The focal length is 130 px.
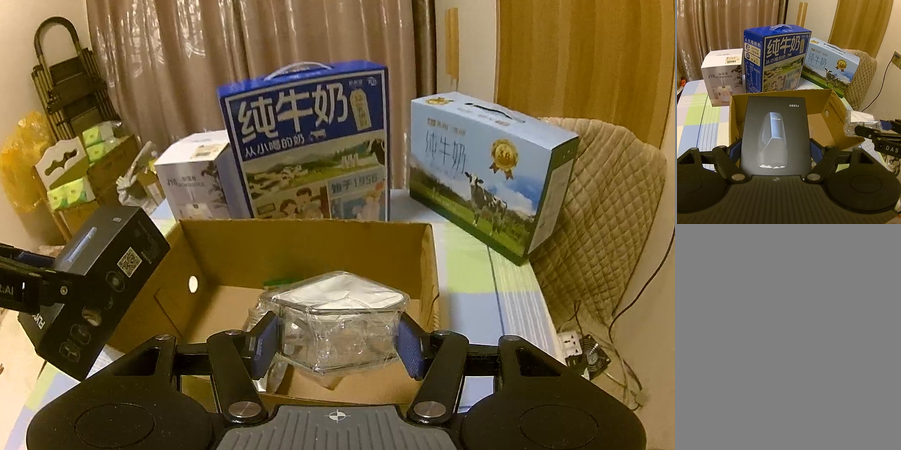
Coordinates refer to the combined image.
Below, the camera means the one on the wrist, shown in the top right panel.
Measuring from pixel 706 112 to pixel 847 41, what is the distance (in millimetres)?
814

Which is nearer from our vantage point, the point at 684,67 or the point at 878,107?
the point at 878,107

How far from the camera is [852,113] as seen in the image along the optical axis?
243 millimetres

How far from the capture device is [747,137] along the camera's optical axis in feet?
0.43

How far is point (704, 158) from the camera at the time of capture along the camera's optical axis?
0.254ft

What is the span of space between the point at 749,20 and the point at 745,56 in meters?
1.04

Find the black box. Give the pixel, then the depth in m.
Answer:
(775,131), 0.138 m

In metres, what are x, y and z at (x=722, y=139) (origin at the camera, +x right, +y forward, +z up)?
(-0.211, 0.369, -0.090)

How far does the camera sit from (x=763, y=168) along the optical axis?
0.12m

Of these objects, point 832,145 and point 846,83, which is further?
point 846,83

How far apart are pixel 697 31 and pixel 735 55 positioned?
3.615ft

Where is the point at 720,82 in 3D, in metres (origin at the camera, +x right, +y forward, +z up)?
(-0.224, 0.372, 0.096)

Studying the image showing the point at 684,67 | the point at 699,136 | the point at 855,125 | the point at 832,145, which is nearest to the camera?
the point at 855,125

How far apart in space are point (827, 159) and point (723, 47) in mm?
1492

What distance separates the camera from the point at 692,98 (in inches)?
17.41

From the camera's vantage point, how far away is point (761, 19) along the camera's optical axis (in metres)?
1.05

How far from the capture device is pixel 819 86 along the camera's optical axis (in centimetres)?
65.1

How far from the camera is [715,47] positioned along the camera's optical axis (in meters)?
1.10

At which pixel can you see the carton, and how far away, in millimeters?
(835, 119), 433 millimeters
